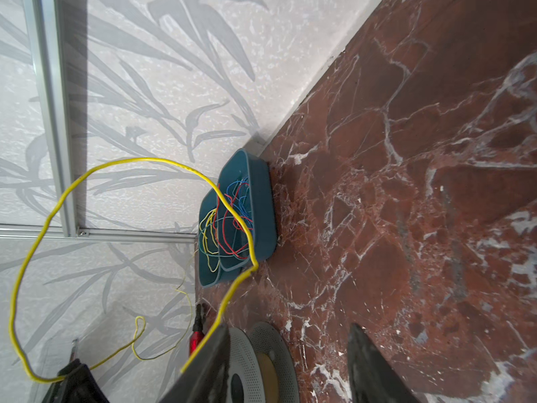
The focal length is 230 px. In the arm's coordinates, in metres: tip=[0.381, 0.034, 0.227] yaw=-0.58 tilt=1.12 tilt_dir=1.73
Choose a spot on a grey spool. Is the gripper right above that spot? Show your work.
Grey spool: at (267, 342)
Spot straight below the gripper: (464, 294)
Gap right in the image: about -0.343 m
Gap up in the image: about -0.111 m
Image right, in the arm's axes = (cos(yaw), sin(yaw)) = (cos(-0.58), sin(-0.58)) = (0.836, -0.548)
Image up, in the arm's axes = (-sin(yaw), cos(yaw)) = (0.548, 0.836)
Move = gap right * image right + gap up * image up = -0.343 * (0.836, -0.548) + (-0.111) * (0.548, 0.836) = (-0.348, 0.095) m
Target = tip + move = (0.381, 0.034) + (-0.348, 0.095) = (0.033, 0.129) m
Length of the move = sqrt((-0.348)^2 + 0.095^2) = 0.361 m
Lined up (within 0.02 m)? 0.361 >= 0.02, so no
